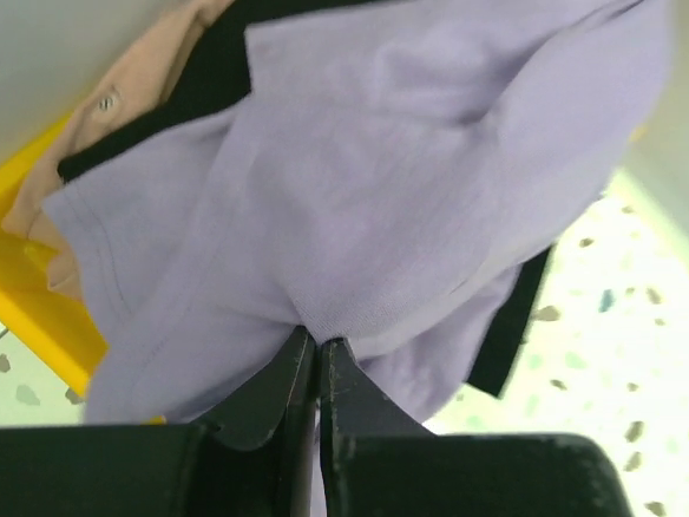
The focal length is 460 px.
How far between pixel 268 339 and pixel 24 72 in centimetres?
17.0

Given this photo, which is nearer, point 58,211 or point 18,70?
point 18,70

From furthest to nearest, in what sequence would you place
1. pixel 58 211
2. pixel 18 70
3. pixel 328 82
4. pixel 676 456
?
1. pixel 676 456
2. pixel 58 211
3. pixel 18 70
4. pixel 328 82

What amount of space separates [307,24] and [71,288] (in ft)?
0.61

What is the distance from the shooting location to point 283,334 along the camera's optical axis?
148 mm

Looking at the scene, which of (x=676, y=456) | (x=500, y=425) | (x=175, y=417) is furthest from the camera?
(x=676, y=456)

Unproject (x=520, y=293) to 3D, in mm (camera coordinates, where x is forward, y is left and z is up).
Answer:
(267, -103, -20)

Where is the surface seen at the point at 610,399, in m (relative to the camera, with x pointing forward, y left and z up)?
(0.353, -0.207, -0.110)

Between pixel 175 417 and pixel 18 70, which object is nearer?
pixel 175 417

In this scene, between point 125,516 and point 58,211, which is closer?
point 125,516

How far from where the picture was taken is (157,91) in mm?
240

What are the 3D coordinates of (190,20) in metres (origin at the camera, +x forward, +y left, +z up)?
(0.235, 0.079, 0.123)

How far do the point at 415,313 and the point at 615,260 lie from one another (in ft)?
0.95

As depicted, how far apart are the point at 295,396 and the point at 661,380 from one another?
0.39 m

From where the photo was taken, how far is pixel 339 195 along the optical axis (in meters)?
0.16

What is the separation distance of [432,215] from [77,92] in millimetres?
205

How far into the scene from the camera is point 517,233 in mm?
166

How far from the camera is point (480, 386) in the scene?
0.26 m

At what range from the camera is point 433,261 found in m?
0.15

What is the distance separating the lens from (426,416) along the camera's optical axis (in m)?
0.25

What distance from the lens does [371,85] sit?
174mm

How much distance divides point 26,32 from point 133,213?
0.276 feet

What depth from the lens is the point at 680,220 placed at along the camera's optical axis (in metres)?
0.38
